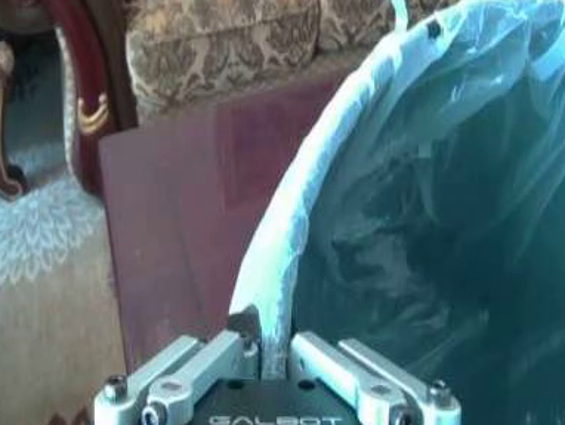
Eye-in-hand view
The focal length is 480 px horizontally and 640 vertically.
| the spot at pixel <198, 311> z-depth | 64.9 cm. |
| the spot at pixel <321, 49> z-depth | 136.1 cm. |
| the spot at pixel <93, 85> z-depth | 118.3 cm. |
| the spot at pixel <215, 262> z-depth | 69.4 cm. |
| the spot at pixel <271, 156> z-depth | 81.6 cm. |
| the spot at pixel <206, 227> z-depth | 72.9 cm. |
